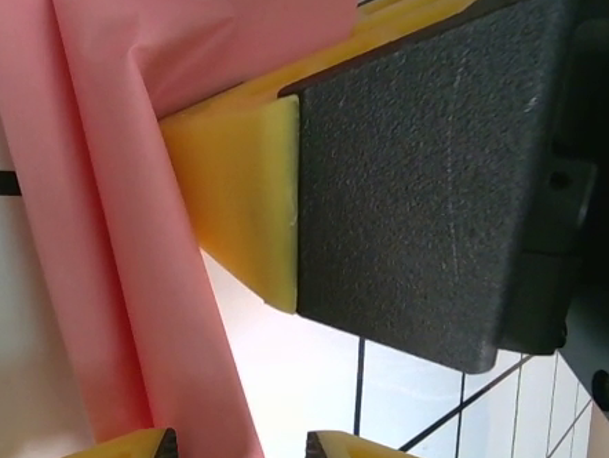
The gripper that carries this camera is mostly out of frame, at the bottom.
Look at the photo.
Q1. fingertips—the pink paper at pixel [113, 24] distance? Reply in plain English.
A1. The pink paper at pixel [113, 24] sits 7.6 cm from the gripper's fingertips.

